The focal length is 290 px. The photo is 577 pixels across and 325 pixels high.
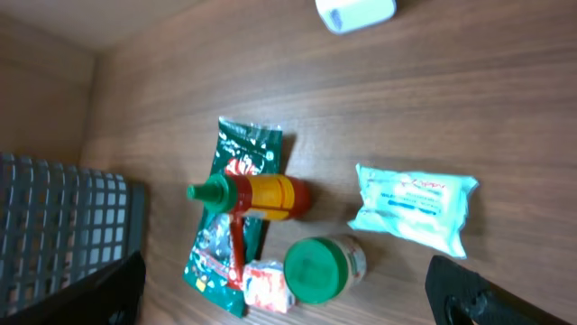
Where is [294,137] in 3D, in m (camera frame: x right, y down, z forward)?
(0.013, -0.035, 0.433)

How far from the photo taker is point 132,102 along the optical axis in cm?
72.3

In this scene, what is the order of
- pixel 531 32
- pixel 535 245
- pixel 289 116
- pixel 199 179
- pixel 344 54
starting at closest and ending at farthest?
pixel 535 245
pixel 531 32
pixel 344 54
pixel 289 116
pixel 199 179

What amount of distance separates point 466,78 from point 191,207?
47.1 centimetres

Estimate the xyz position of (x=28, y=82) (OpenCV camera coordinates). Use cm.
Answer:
(-68.6, -21.0, 77.2)

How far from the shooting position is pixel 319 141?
40.8 cm

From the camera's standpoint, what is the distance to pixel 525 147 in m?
0.28

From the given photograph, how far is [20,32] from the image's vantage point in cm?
75.9

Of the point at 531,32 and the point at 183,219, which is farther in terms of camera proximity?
the point at 183,219

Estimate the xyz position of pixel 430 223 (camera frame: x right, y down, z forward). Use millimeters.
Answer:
(145, 62, 292)

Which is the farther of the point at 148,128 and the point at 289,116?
the point at 148,128

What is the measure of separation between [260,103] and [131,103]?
0.42 meters

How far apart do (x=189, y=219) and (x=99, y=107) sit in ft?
1.72

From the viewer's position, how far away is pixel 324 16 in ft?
1.25

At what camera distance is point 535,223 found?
0.27m

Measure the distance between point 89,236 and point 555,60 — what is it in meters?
0.70

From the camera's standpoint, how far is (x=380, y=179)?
32.3 centimetres

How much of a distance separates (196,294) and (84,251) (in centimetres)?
21.7

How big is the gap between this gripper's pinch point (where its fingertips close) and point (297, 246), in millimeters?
223

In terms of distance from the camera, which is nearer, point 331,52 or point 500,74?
point 500,74

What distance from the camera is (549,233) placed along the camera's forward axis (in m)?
0.26

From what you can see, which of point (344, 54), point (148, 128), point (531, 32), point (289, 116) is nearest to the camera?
point (531, 32)

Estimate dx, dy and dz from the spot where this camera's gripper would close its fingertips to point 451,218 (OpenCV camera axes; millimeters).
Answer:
(160, 21, 187)

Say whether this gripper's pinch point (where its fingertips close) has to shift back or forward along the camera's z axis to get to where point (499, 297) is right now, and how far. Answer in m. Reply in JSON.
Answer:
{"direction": "back", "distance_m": 0.029}

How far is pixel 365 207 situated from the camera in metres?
0.31

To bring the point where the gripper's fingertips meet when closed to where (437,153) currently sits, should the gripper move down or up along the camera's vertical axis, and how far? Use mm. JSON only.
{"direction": "up", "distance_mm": 43}

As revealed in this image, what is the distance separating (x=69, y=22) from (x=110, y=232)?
1.855ft
